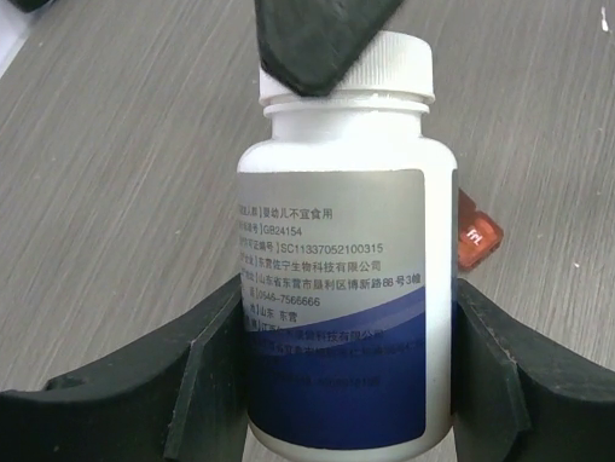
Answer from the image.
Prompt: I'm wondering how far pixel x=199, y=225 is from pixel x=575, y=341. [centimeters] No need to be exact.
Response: The direct distance between pixel x=575, y=341 and pixel x=199, y=225 works out to 30 centimeters.

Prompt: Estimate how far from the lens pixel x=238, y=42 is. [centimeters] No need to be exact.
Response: The estimated depth of pixel x=238, y=42 from the camera is 51 centimeters.

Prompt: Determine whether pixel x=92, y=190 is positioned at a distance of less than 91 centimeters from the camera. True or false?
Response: True.

